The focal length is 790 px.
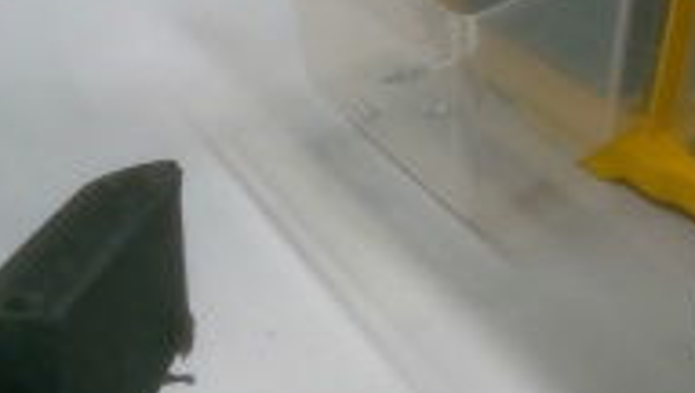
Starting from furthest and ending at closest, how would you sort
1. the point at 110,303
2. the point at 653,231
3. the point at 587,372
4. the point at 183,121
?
the point at 183,121, the point at 653,231, the point at 587,372, the point at 110,303

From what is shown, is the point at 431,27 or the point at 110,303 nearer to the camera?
the point at 110,303

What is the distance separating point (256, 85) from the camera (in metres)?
0.392

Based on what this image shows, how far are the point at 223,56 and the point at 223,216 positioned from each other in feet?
0.410

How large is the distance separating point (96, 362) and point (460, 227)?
24.2 centimetres

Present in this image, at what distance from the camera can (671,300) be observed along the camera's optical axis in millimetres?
270

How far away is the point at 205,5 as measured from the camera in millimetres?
460

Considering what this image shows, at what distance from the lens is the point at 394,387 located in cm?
25.3

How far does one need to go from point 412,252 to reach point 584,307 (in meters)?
0.065

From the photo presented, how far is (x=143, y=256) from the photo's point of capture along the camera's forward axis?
0.081 metres

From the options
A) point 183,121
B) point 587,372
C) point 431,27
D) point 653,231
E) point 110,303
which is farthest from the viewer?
point 183,121

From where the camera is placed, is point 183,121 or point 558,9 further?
point 183,121

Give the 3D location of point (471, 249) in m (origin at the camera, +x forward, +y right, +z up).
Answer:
(0.296, 0.046, -0.019)

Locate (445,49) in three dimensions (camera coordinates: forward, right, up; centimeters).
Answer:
(22.2, 2.8, 4.2)

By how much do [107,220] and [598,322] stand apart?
21.8 cm

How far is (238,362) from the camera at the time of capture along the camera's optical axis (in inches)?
10.42

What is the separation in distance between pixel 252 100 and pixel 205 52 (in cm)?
5.6

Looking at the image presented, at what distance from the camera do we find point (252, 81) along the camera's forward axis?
15.51 inches

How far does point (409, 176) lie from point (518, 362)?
97 mm

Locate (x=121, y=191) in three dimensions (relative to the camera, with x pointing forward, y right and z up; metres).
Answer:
(0.087, -0.025, 0.001)

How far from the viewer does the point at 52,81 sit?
40.6cm

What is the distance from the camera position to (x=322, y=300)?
282 millimetres

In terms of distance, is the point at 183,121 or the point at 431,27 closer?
the point at 431,27
